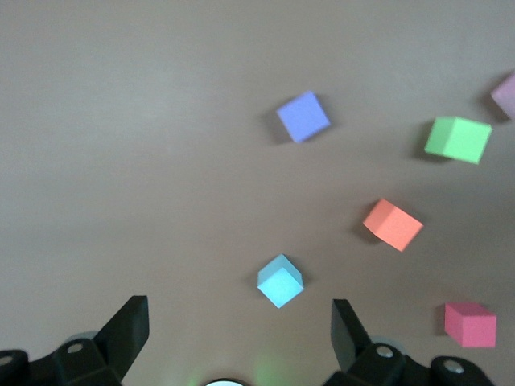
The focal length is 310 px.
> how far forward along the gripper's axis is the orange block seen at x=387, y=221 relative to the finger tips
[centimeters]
Around 36 cm forward.
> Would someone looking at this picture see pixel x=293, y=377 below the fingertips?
Yes.
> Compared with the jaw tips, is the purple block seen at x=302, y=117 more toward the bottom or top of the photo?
The purple block seen at x=302, y=117 is closer to the top edge than the jaw tips.
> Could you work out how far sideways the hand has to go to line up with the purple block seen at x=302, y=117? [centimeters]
It's 8 cm to the right.
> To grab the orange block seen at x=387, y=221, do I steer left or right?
The orange block seen at x=387, y=221? right.
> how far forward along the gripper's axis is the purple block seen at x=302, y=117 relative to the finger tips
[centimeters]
I'd say 34 cm.
